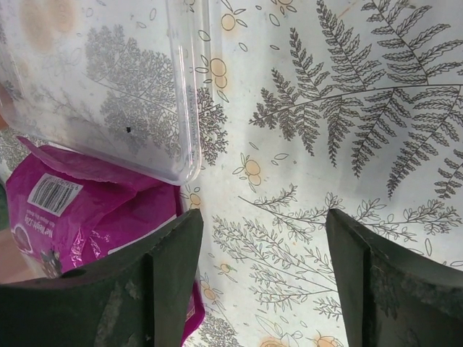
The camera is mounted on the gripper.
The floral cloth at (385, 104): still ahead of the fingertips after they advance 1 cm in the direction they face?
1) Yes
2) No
1)
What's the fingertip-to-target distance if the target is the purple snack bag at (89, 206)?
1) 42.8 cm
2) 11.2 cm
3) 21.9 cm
2)
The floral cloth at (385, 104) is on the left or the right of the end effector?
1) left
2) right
2)
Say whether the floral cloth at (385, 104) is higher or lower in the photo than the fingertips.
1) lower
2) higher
2)
